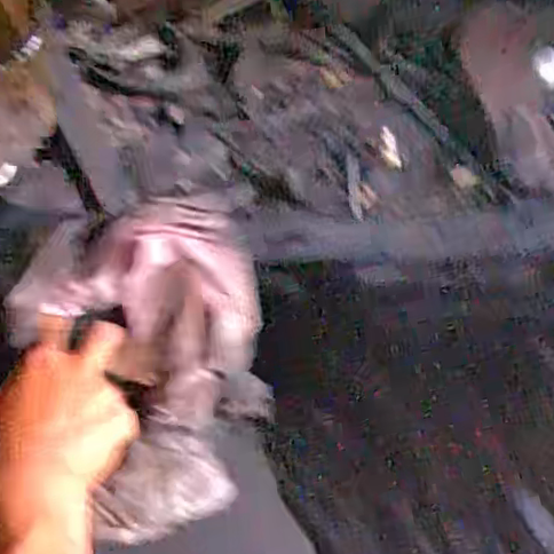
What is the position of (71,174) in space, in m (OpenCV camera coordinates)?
(-0.202, -0.101, 0.683)

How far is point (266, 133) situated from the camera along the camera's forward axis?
0.701 meters

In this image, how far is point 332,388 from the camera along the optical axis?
1.681 ft

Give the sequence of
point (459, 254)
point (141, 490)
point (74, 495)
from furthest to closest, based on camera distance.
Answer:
point (459, 254), point (141, 490), point (74, 495)

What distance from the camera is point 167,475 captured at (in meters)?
0.439

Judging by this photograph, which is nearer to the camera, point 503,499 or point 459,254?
point 503,499

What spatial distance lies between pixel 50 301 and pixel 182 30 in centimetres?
41.0

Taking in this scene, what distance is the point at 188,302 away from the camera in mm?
513

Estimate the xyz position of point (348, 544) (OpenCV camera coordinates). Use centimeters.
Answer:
(5.2, 19.5, 49.0)

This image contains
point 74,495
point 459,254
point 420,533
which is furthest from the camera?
point 459,254

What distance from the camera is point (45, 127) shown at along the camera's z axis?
66.7 cm

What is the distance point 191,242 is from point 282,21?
1.167 feet

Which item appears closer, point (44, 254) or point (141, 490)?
point (141, 490)

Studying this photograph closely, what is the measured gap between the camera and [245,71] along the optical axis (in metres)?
0.742

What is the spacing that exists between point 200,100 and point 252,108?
6.0 centimetres

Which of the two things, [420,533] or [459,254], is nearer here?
[420,533]

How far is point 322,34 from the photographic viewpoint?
0.734m

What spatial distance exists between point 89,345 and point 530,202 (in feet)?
1.430

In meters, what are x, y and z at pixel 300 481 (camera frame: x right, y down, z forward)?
(0.017, 0.150, 0.494)

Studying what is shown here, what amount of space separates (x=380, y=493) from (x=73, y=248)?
0.292m

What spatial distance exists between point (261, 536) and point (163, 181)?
373 millimetres

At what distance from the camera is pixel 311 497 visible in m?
0.495

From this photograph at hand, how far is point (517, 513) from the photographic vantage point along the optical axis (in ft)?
1.626
